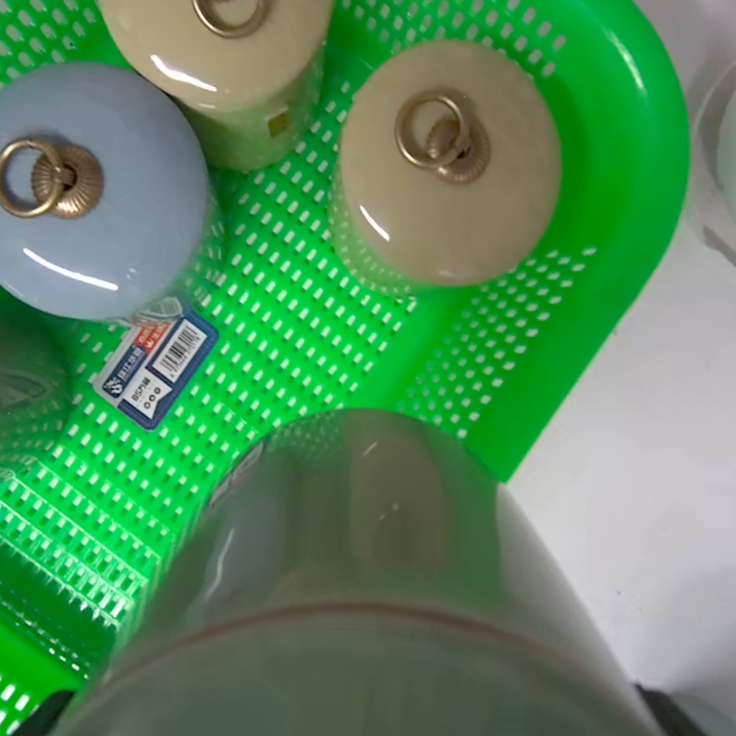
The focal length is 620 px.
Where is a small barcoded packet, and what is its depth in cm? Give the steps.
Position in the image: (160, 355)
Opposite edges: (121, 411), (193, 307)
Apparent span = √((193 − 121)² + (411 − 307)²) = 126 px
Actual span ≈ 5.6 cm
Distance = focal length × actual span ÷ apparent span = 620 × 5.6 ÷ 126 = 27.6 cm
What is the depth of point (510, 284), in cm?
26.0
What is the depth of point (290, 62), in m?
0.206
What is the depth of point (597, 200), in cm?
23.8
